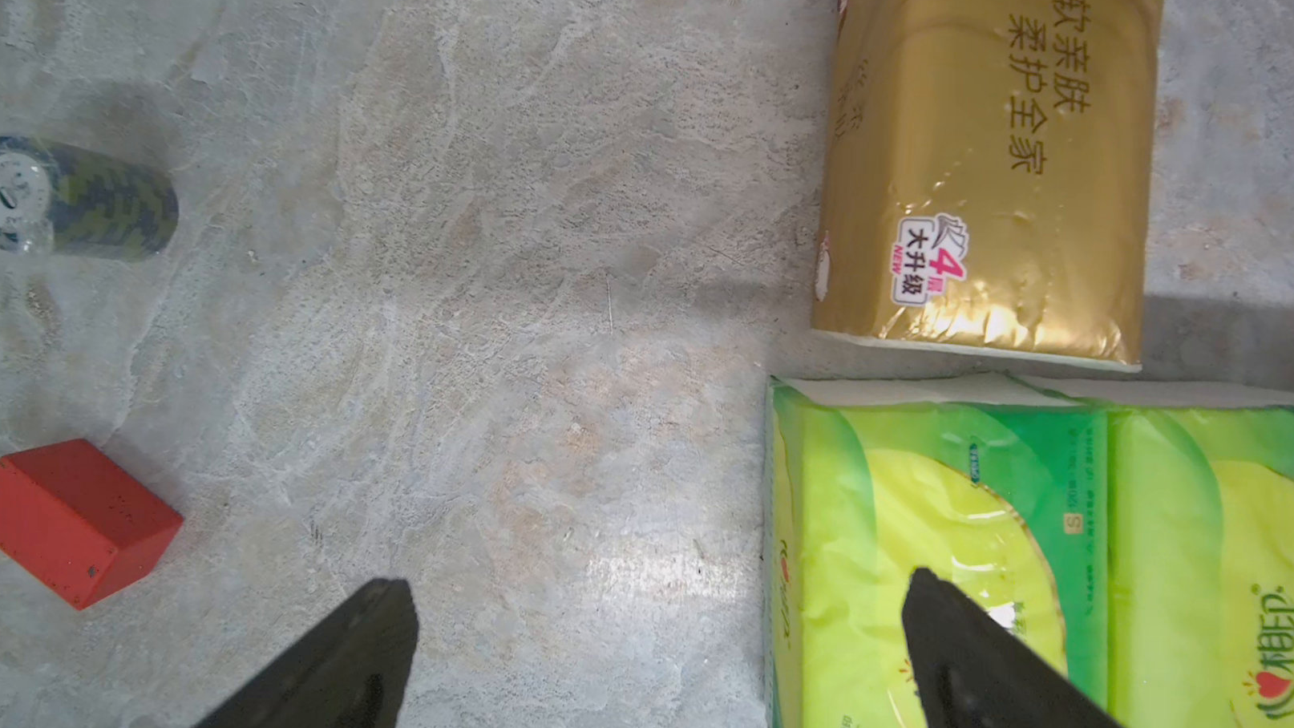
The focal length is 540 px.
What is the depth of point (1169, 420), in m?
0.162
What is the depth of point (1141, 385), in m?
0.215
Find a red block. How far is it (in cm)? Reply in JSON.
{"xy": [66, 512], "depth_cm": 20.2}
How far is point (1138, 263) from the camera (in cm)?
15.8
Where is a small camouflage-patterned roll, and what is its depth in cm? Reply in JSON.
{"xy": [50, 198], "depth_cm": 18.6}
